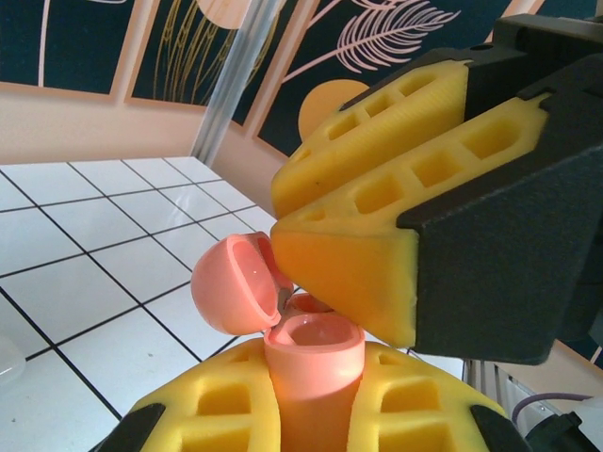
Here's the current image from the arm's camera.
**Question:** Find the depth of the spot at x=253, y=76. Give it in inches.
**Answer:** 31.7 inches

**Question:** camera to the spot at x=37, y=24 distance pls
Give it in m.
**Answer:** 0.458 meters

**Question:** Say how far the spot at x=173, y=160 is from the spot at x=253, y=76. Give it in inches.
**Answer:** 9.8 inches

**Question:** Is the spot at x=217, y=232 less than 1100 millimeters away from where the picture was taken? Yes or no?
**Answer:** yes

